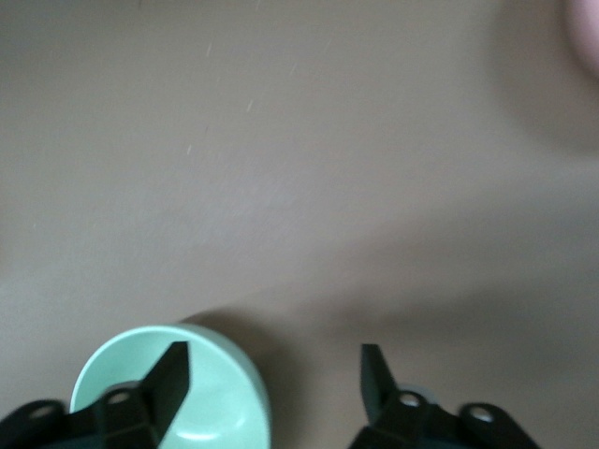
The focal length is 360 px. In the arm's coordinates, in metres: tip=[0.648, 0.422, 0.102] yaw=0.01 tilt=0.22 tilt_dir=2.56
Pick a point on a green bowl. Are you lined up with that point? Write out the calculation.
Green bowl: pixel (223, 413)
Going straight down, the gripper lands at: (312, 306)
Error right in the image ≈ -0.069 m
Error up in the image ≈ -0.081 m
Image right, in the arm's axes = (cos(yaw), sin(yaw)) = (cos(0.01), sin(0.01)) = (1.000, 0.010)
Image up, in the arm's axes = (-sin(yaw), cos(yaw)) = (-0.010, 1.000)
Move = error right × image right + error up × image up = -0.069 × (1.000, 0.010) + (-0.081) × (-0.010, 1.000) = (-0.068, -0.082) m
Target = tip + move = (0.648, 0.422) + (-0.068, -0.082) = (0.580, 0.340) m
Distance to move = √((-0.068)² + (-0.082)²) = 0.107 m
Lined up (within 0.02 m)? 0.107 ≥ 0.02, so no
